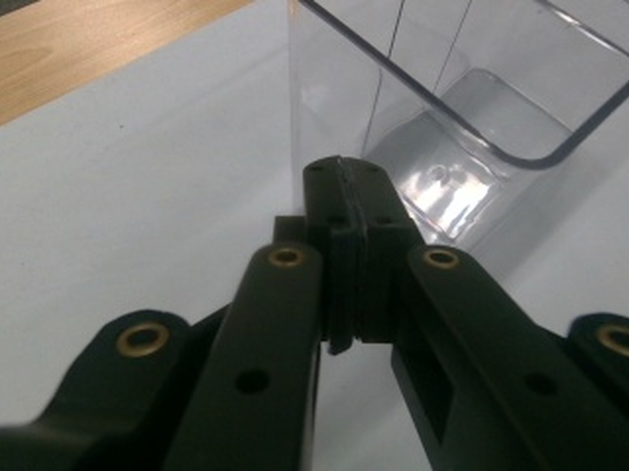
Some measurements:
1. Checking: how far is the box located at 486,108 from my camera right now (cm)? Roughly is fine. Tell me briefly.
Close to 20 centimetres.
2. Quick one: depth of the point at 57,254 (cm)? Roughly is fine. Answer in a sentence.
It's roughly 16 centimetres from the lens.
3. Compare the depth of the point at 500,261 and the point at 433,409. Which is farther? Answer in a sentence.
That's the point at 500,261.
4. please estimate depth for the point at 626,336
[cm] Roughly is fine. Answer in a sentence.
I'd say 6 centimetres.
